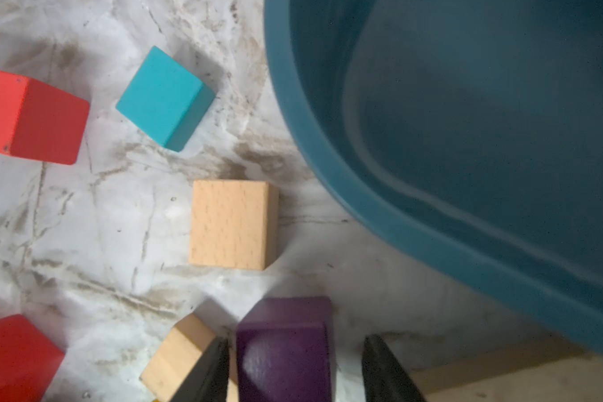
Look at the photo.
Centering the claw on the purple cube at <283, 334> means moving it 0.4 cm to the left and 1.3 cm up.
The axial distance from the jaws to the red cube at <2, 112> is 5.1 cm.
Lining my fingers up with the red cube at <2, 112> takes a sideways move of 11.6 cm to the left.
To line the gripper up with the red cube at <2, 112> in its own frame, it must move 5.9 cm up.
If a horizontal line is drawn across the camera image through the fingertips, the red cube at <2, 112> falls above it.
